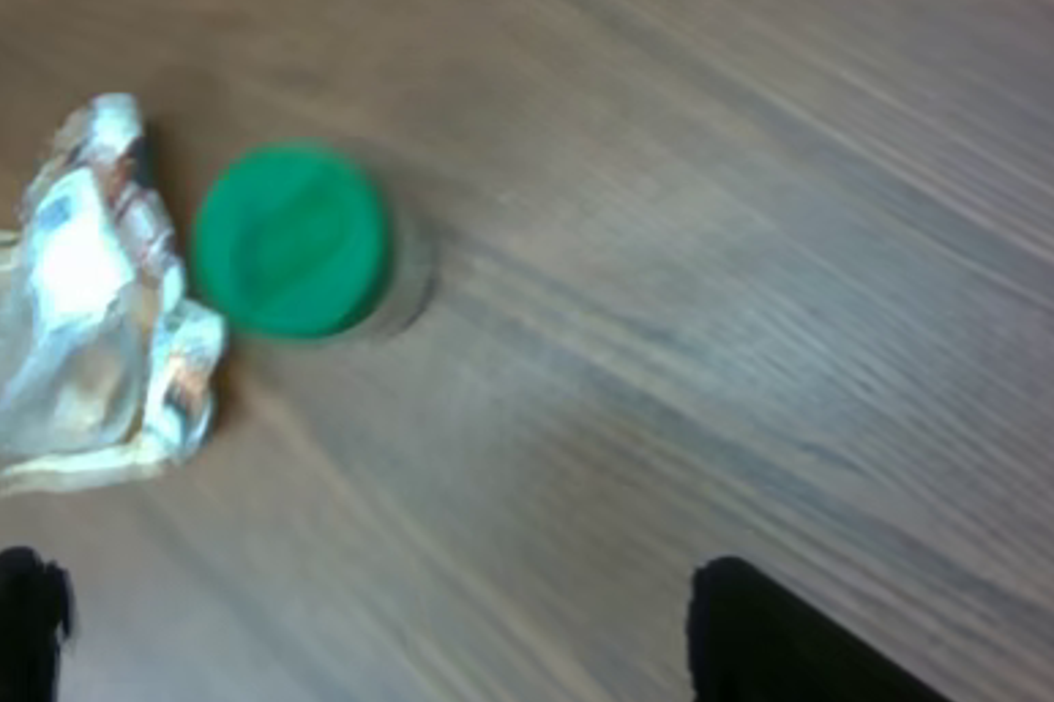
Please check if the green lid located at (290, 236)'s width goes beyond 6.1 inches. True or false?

false

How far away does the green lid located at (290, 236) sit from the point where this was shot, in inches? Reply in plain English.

The estimated depth of the green lid located at (290, 236) from the camera is 11.4 inches.

